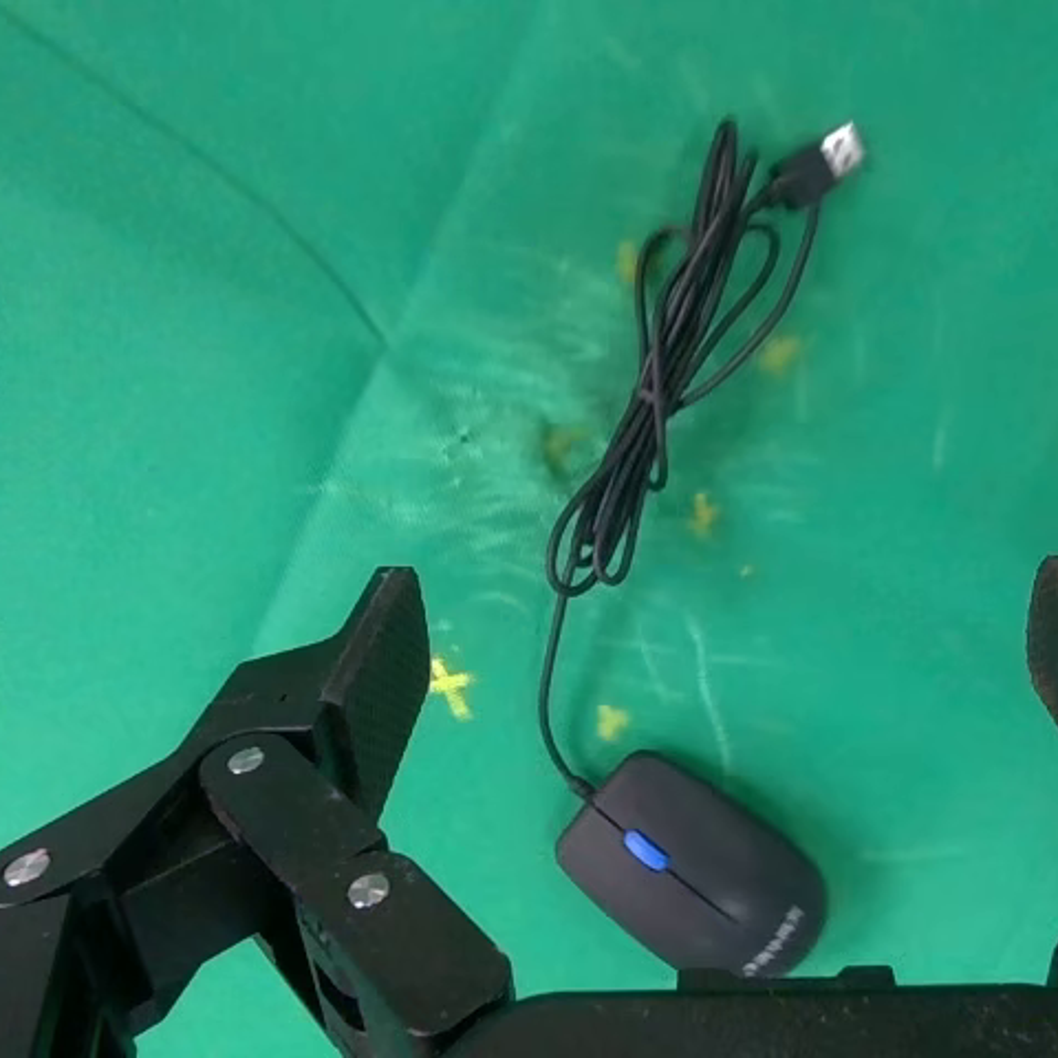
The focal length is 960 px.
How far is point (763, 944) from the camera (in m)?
0.331
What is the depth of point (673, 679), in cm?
33.3
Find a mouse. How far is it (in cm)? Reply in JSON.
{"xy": [675, 858], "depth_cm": 32.5}
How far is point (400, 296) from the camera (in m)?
0.276
